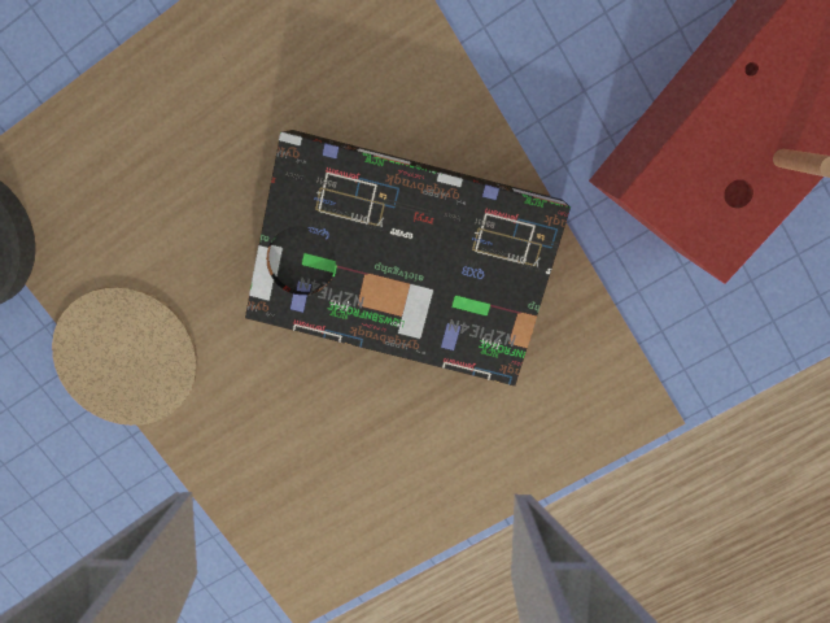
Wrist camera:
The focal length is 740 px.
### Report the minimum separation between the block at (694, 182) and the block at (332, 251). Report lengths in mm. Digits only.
17

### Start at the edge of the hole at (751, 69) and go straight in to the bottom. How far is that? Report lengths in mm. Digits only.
6

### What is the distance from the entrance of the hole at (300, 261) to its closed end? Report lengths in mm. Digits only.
8

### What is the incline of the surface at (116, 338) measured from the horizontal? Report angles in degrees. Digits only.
0

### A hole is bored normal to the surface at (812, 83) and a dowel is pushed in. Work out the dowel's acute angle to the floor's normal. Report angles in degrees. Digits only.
0

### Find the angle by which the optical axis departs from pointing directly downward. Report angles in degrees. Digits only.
16

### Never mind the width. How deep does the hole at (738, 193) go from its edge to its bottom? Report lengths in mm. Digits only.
7

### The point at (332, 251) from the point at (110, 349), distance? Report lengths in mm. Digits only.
159

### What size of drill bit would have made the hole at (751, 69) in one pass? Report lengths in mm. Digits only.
6

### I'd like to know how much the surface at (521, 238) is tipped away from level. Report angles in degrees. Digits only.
0

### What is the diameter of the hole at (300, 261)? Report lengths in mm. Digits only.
39

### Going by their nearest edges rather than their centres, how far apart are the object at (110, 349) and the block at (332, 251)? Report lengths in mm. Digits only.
48

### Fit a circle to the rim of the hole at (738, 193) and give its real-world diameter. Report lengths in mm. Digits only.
13

